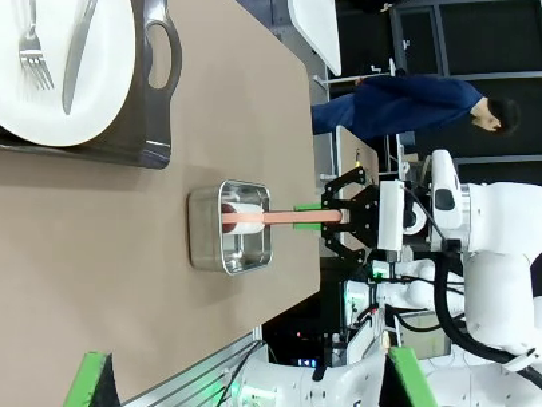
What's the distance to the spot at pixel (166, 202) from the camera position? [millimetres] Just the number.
597
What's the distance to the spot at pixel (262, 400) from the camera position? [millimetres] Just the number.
1057
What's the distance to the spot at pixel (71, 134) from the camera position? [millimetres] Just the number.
414
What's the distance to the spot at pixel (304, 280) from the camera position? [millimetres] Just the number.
1119
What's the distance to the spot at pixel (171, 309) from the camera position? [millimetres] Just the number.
590
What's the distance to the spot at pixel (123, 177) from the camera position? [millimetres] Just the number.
518
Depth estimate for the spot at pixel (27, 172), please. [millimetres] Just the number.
386
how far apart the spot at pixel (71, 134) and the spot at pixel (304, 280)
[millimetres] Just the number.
789
